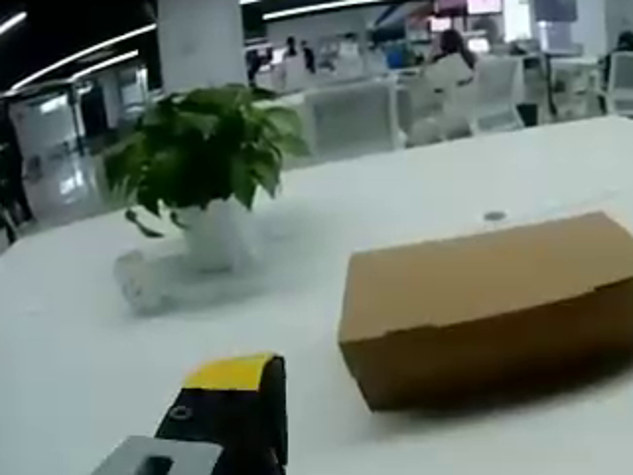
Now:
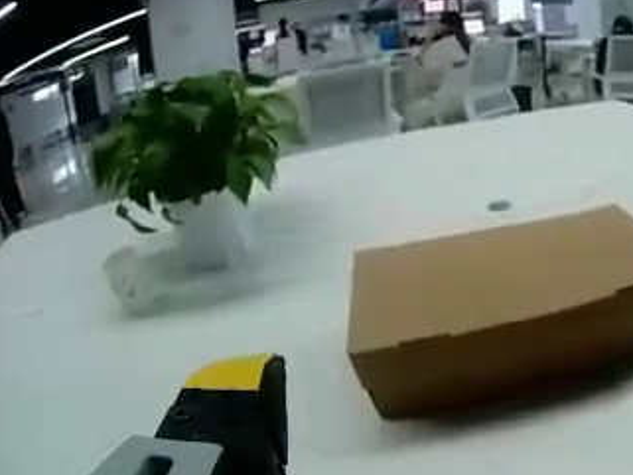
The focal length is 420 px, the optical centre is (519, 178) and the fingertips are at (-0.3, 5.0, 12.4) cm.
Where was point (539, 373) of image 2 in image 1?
[525, 368]
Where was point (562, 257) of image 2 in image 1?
[547, 257]
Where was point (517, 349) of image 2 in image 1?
[502, 343]
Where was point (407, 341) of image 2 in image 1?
[393, 330]
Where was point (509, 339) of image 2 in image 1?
[495, 334]
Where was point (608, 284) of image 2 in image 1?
[588, 283]
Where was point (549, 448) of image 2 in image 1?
[535, 439]
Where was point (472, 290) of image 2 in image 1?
[458, 287]
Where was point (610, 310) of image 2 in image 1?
[593, 307]
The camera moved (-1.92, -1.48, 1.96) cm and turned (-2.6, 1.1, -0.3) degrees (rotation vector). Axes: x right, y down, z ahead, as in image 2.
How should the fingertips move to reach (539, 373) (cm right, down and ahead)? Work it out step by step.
Match in image 1: (525, 368)
Lens distortion: noticeable, but triangulation still works here
With the camera's turn undone = (525, 368) rotated by (2.6, -1.1, 0.3) degrees = (516, 345)
Disparity in y = 345 - 373 = -28 px
Pixels from centre = 345 - 178 = 167 px
Depth = (focal length × move down - pixels from centre × move ahead) / disparity = (420 × (-1.48) - 167 × 1.96) / (-28) = (-621.6 - 327.32) / (-28) = -948.92 / (-28) = 33.9 cm
Right of the camera ≈ 1.8 cm
Down from the camera ≈ 17.1 cm
Offset = (right, down, depth) - fingertips = (1.8, 17.1, 33.9) - (-0.3, 5.0, 12.4) = (2.1, 12.1, 21.5) cm
Between the fingers? no
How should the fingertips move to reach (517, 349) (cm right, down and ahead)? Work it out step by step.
Match in image 1: (502, 343)
Lens distortion: small
With the camera's turn undone = (502, 343) rotated by (2.6, -1.1, 0.3) degrees = (493, 321)
Disparity in y = 321 - 349 = -28 px
Pixels from centre = 321 - 178 = 143 px
Depth = (focal length × move down - pixels from centre × move ahead) / disparity = (420 × (-1.48) - 143 × 1.96) / (-28) = (-621.6 - 280.28) / (-28) = -901.88 / (-28) = 32.2 cm
Right of the camera ≈ -0.1 cm
Down from the camera ≈ 14.0 cm
Offset = (right, down, depth) - fingertips = (-0.1, 14.0, 32.2) - (-0.3, 5.0, 12.4) = (0.2, 9.0, 19.8) cm
Between the fingers? no
